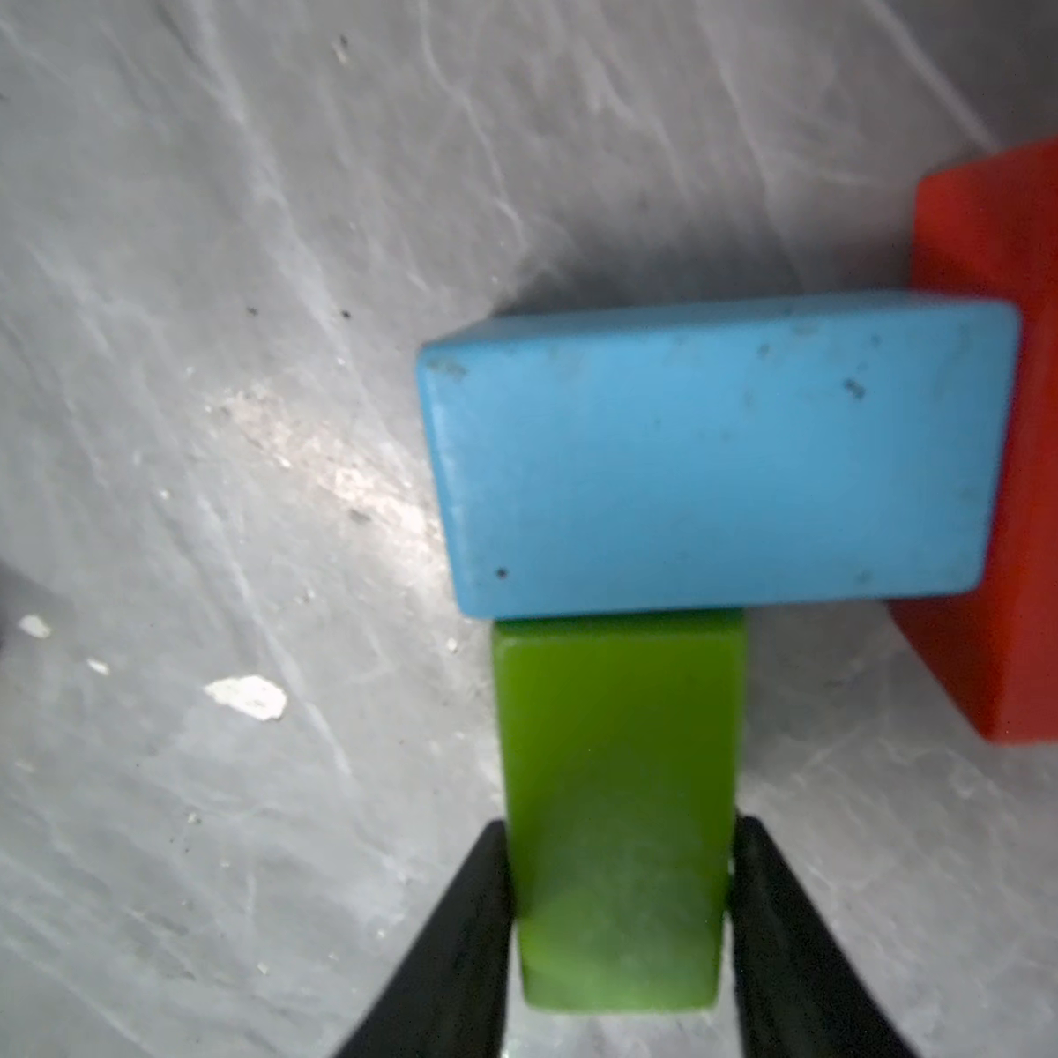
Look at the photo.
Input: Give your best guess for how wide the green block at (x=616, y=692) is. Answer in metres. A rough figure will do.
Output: 0.03
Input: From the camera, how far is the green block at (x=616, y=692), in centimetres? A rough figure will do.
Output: 7
